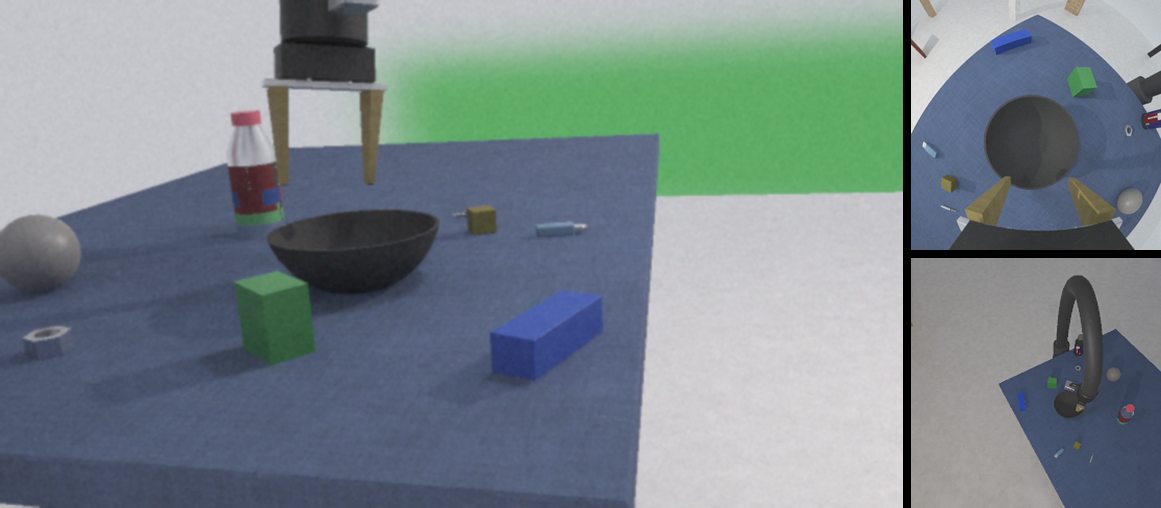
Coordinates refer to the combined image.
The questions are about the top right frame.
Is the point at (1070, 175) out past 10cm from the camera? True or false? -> true
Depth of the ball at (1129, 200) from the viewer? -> roughly 16.4cm
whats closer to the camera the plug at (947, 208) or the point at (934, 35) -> the plug at (947, 208)
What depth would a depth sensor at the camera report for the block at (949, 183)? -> roughly 15.6cm
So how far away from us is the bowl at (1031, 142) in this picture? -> roughly 20.2cm
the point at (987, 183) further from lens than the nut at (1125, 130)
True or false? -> false
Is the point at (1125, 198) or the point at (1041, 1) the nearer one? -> the point at (1125, 198)
